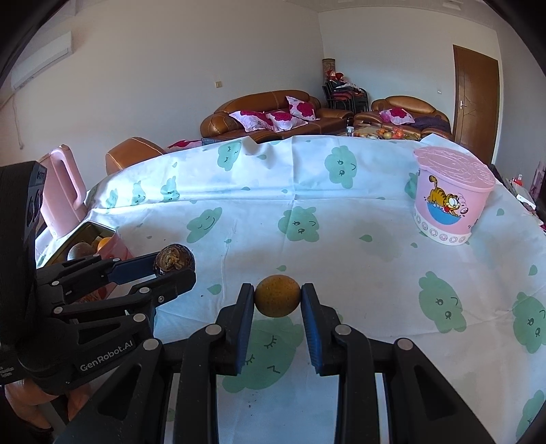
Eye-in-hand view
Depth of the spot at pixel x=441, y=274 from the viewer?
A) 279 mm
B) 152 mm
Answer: B
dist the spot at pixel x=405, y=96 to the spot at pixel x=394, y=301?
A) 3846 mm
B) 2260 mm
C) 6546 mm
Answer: A
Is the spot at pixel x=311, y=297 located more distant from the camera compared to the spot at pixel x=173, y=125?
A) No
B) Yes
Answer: A
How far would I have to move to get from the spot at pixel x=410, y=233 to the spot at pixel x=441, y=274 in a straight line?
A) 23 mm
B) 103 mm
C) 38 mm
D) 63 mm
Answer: D
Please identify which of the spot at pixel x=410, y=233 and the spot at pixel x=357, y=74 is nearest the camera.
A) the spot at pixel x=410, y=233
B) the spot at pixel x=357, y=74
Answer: A
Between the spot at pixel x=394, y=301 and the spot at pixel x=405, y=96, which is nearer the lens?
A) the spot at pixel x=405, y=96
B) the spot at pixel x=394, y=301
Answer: B
